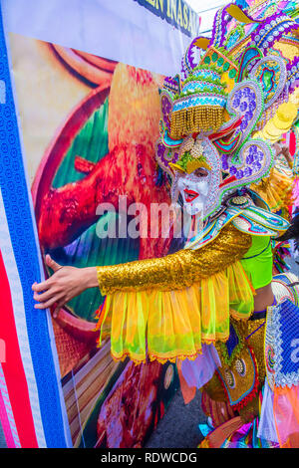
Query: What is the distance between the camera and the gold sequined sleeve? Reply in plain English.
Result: 1.119 m.
